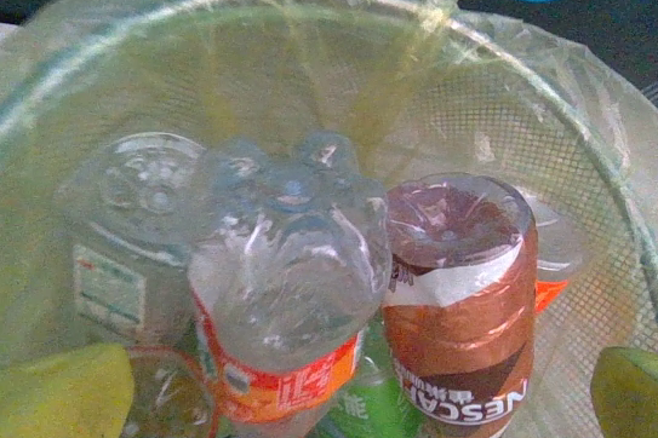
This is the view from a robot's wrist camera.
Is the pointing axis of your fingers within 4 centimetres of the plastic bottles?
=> No
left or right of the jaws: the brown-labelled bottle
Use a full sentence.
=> To line up with the brown-labelled bottle, the gripper must shift right.
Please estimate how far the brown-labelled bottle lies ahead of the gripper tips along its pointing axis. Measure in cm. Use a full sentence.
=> Projected onto the approach axis, the distance from the fingertips to the brown-labelled bottle comes to 4.4 centimetres.
